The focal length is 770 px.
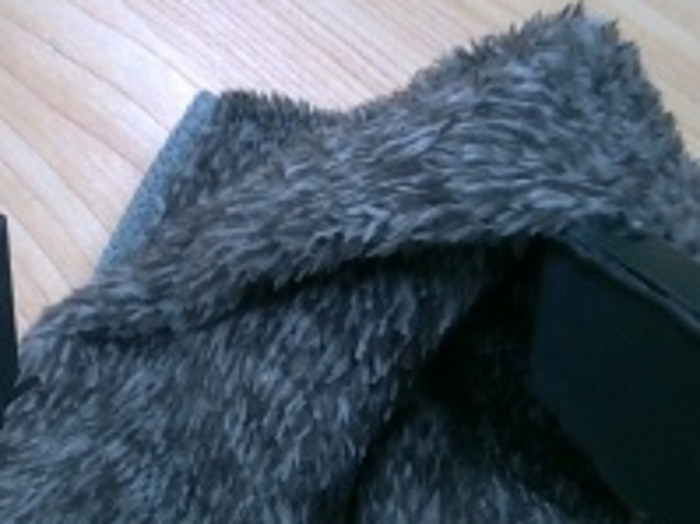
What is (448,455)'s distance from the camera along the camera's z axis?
10.2cm

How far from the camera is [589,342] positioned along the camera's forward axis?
91 millimetres

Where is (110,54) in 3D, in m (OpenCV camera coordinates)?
(-0.065, -0.057, 0.198)

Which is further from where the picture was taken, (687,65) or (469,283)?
(687,65)

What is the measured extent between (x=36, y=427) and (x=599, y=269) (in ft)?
0.277

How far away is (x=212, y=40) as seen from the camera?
205mm

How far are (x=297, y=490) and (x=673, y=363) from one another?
5.3 centimetres

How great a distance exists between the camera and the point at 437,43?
0.217 meters

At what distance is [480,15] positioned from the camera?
22.5cm

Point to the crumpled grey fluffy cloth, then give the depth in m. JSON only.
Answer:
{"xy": [381, 363], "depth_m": 0.095}

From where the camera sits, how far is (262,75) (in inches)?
7.95

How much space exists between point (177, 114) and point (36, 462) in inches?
4.09

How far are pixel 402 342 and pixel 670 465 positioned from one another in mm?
30

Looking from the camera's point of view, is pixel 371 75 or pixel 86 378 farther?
pixel 371 75

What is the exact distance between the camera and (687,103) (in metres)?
0.219

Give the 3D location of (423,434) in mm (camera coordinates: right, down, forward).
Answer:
(9, 22, 104)

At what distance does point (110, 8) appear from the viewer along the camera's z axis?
0.206 meters

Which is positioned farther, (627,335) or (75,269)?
(75,269)
